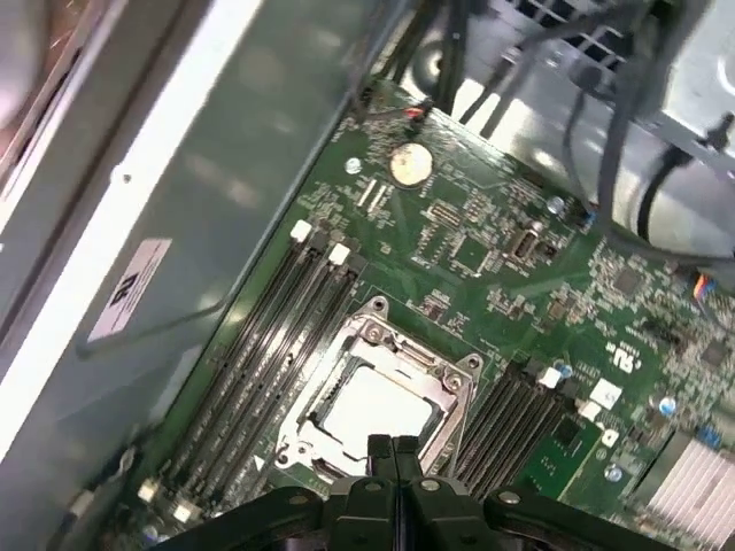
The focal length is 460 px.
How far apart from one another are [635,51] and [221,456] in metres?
0.25

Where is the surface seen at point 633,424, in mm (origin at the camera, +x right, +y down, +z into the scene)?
(137, 73, 230)

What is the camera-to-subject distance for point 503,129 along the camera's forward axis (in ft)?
0.77

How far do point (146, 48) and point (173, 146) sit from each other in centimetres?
1.6

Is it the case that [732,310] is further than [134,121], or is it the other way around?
[732,310]

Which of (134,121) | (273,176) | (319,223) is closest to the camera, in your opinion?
(134,121)

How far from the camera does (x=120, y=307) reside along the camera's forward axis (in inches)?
4.63

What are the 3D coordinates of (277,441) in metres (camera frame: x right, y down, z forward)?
(-0.045, 0.082, 0.232)

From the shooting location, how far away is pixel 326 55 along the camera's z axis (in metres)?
0.15

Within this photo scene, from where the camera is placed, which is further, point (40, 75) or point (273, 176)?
point (40, 75)

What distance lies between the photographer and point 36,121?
0.24m

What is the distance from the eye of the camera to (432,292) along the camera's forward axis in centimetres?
22.7

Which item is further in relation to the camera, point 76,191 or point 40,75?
point 40,75

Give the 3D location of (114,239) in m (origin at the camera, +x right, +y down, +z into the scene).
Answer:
(-0.043, -0.007, 0.078)

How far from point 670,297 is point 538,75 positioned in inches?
5.15

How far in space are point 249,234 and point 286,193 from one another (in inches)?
1.25

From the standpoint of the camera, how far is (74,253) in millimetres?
78

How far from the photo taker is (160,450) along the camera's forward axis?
0.23 m

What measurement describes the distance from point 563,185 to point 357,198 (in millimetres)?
104

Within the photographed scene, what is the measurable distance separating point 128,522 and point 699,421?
0.988 ft

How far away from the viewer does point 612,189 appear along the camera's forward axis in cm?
18.2

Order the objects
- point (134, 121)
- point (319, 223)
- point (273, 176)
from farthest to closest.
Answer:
point (319, 223), point (273, 176), point (134, 121)

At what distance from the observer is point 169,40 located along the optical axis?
75 millimetres
